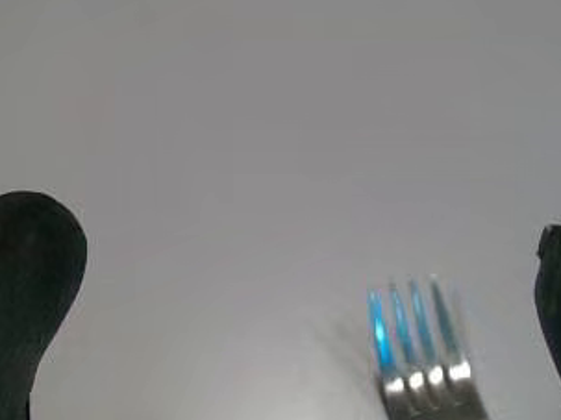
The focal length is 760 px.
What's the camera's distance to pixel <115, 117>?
About 34.3 cm
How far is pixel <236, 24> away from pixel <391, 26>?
About 8.3 cm
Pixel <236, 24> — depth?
About 40.2 cm
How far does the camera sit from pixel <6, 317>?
About 7.8 cm
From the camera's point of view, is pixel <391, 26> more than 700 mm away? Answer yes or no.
No
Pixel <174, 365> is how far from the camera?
About 22.7 cm
